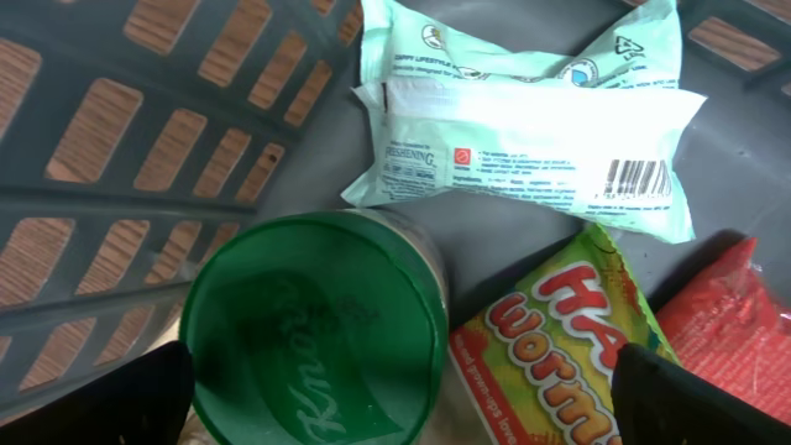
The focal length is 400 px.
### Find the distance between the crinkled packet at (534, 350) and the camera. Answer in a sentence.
The z-distance from the camera to the crinkled packet at (534, 350) is 12.4 cm.

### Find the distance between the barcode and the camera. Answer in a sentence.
The z-distance from the camera to the barcode is 12.0 cm.

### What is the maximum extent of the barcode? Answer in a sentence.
The real-world length of the barcode comes to approximately 1.9 cm.

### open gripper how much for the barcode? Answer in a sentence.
Edge to edge, the barcode spans 1.1 cm.

